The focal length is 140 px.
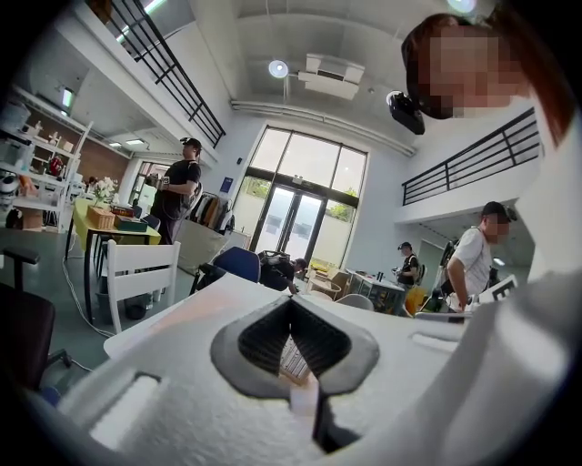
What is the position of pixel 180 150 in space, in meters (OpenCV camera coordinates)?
(-3.281, -2.363, 3.136)

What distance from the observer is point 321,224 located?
12.654 feet

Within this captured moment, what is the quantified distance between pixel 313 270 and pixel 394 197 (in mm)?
3217

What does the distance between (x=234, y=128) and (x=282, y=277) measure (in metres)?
4.759

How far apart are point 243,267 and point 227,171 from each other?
11.547ft

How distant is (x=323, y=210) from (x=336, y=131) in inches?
102.20

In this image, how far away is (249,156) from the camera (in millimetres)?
3790

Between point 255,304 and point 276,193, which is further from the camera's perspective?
point 276,193

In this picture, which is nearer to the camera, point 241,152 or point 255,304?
point 255,304

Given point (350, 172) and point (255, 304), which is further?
point (350, 172)

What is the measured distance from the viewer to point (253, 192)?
394.3cm

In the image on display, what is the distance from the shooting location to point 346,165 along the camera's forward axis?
3.938 meters

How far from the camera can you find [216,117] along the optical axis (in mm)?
3173

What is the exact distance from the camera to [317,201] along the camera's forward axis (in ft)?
12.848

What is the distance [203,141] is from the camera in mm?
2849

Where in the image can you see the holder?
[293, 358]

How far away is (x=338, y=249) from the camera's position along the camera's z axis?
12.412ft

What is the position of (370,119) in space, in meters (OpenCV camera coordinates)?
(2.599, -3.547, 3.359)
